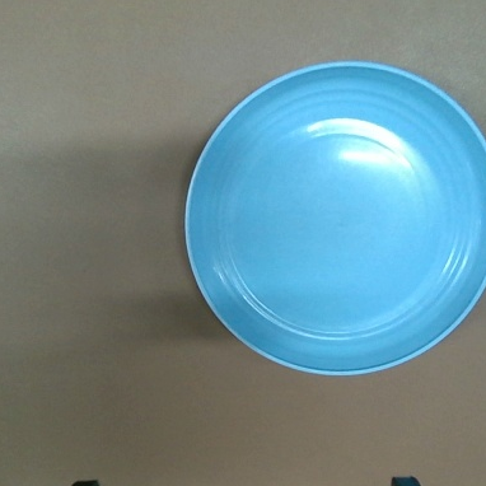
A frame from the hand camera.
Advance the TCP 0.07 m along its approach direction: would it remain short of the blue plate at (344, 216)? yep
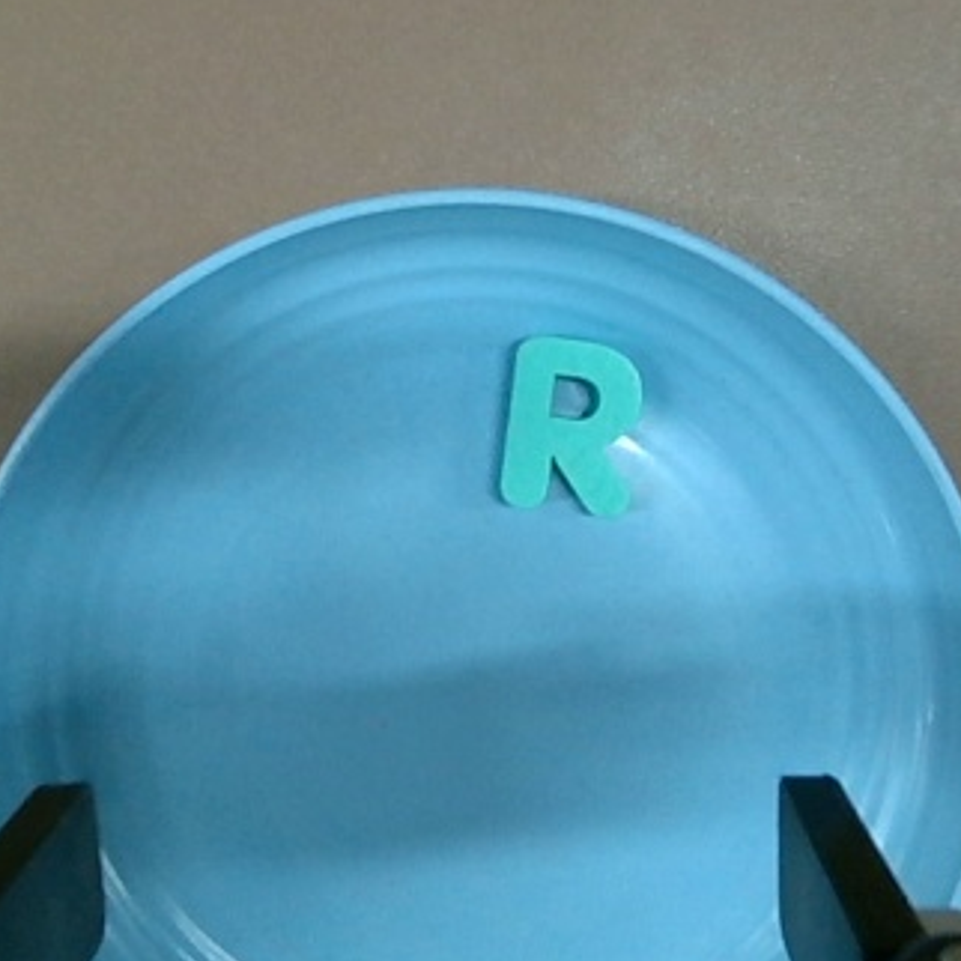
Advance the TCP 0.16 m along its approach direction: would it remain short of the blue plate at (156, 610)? nope
